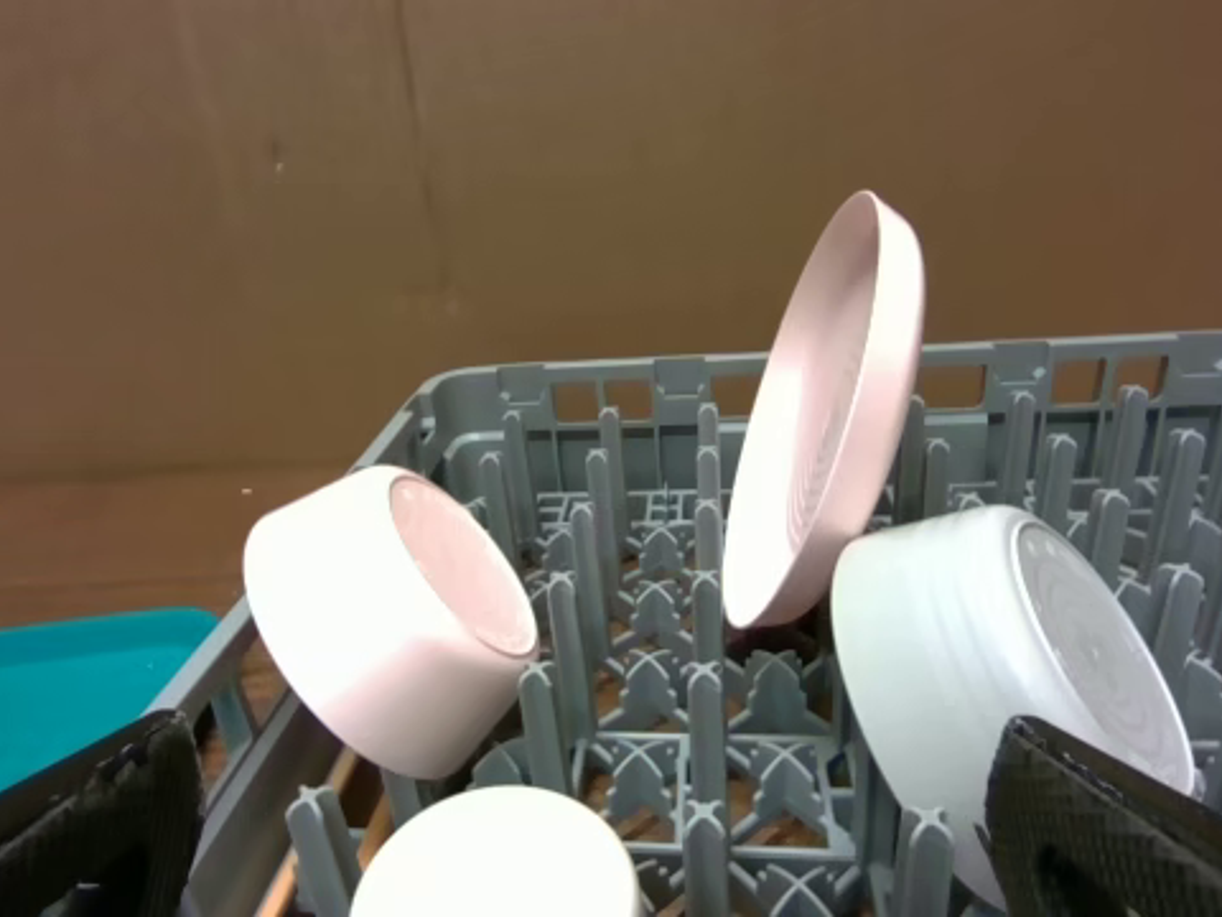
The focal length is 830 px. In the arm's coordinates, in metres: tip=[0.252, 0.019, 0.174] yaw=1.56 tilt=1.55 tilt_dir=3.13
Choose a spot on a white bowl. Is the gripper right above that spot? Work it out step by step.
White bowl: at (986, 632)
Going straight down, the gripper lands: below the image
Offset right in the image ≈ 0.093 m
Offset up in the image ≈ 0.095 m
Image right, in the arm's axes = (cos(yaw), sin(yaw)) = (cos(1.56), sin(1.56)) = (0.011, 1.000)
Image up, in the arm's axes = (-sin(yaw), cos(yaw)) = (-1.000, 0.011)
Move = offset right * image right + offset up * image up = 0.093 * (0.011, 1.000) + 0.095 * (-1.000, 0.011) = (-0.094, 0.094) m
New position = tip + move = (0.252, 0.019) + (-0.094, 0.094) = (0.158, 0.113) m
Distance to move = sqrt((-0.094)^2 + 0.094^2) = 0.133 m
Lined up (within 0.02 m)? 0.133 >= 0.02, so no
